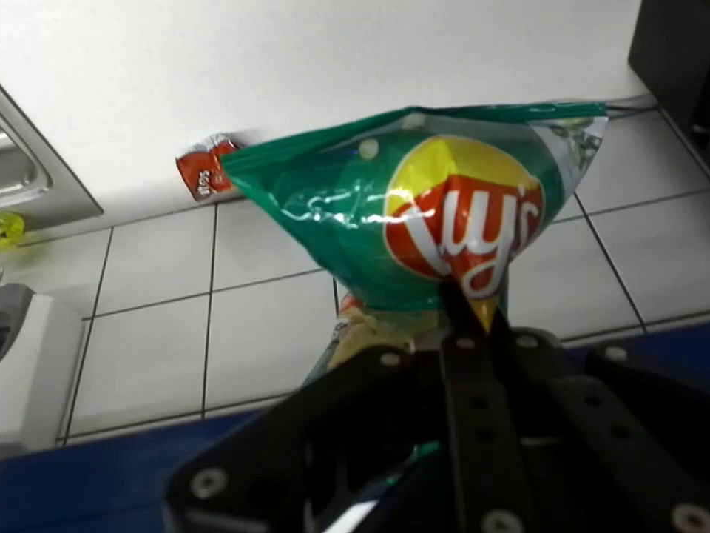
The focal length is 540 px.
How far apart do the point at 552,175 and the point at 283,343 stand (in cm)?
62.7

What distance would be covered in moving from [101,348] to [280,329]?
269mm

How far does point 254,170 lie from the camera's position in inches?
5.83

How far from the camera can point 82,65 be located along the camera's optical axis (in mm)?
773

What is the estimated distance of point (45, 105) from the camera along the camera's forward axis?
0.82 m

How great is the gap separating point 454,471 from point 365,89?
810mm

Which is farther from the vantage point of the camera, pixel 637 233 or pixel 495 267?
pixel 637 233

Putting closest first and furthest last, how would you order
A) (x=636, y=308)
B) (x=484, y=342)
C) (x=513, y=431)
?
(x=513, y=431) → (x=484, y=342) → (x=636, y=308)

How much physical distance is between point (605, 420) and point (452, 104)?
829 millimetres

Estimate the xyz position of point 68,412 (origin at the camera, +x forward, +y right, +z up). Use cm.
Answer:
(72.8, -37.9, -19.4)

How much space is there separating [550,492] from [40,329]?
79.0cm

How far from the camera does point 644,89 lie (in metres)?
0.86

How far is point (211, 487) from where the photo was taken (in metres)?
0.09

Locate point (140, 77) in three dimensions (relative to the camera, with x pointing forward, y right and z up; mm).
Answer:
(793, -310, 273)

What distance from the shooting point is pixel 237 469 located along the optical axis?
0.294 feet

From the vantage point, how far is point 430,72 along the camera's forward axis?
2.680 ft

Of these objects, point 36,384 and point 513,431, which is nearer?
point 513,431

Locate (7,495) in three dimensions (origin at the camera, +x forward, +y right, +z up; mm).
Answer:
(372, -235, -155)

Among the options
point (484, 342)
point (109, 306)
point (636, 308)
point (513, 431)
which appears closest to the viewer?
point (513, 431)

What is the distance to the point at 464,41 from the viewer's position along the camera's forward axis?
0.78 meters

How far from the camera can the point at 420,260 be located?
0.14 metres

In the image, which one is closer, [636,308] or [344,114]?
[636,308]
